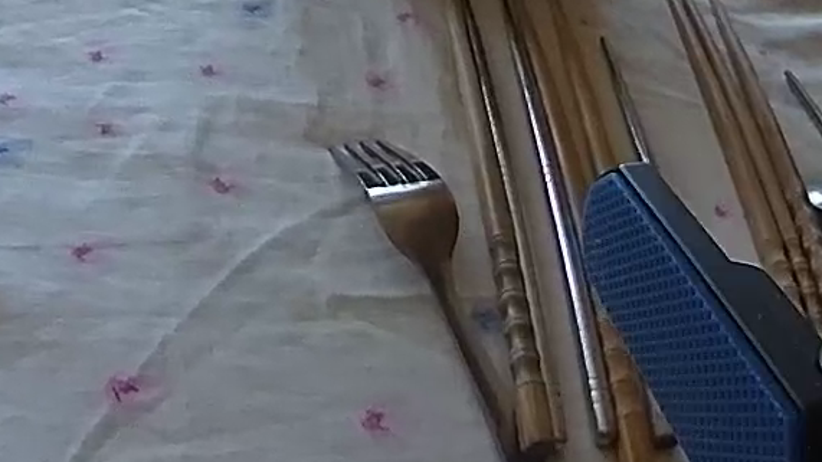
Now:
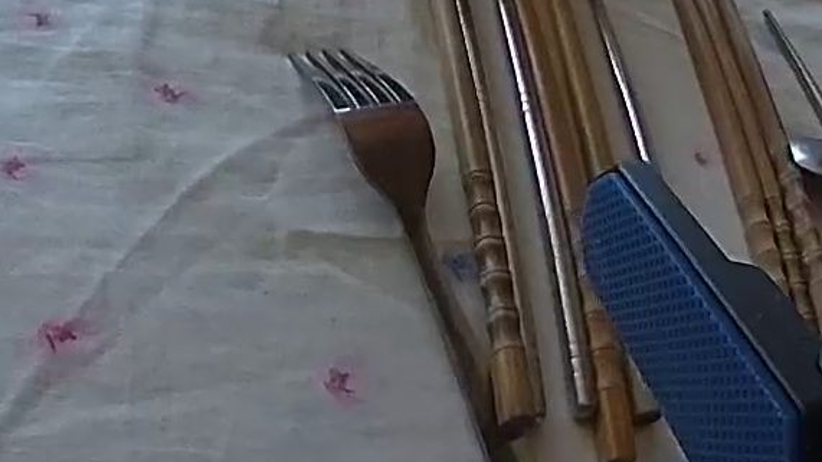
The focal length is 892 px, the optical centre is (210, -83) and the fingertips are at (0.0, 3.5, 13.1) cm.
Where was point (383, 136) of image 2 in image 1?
[413, 212]
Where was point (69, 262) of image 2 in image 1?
[133, 328]
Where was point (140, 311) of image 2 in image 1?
[195, 367]
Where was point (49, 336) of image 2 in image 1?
[114, 389]
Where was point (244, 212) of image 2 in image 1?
[288, 282]
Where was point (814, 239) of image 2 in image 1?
out of view
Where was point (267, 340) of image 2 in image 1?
[310, 387]
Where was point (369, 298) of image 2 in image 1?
[402, 350]
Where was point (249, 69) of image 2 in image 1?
[292, 162]
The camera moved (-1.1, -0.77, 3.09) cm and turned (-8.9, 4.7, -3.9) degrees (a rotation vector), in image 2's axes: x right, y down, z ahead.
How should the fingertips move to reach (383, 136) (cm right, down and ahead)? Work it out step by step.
Same point in image 1: (413, 212)
Lens distortion: too large to triangulate
Depth ≈ 20.4 cm
Right of the camera ≈ 4.1 cm
Down from the camera ≈ 5.2 cm
From the fingertips = (right, down, depth) - fingertips = (4.1, 5.2, 20.4) - (0.0, 3.5, 13.1) = (4.1, 1.7, 7.3) cm
Between the fingers? no
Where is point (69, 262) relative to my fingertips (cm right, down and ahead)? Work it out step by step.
Same point in image 1: (133, 328)
Lens distortion: too large to triangulate
Depth ≈ 17.8 cm
Right of the camera ≈ -3.0 cm
Down from the camera ≈ 7.3 cm
From the fingertips = (right, down, depth) - fingertips = (-3.0, 7.3, 17.8) - (0.0, 3.5, 13.1) = (-3.0, 3.8, 4.7) cm
Between the fingers? no
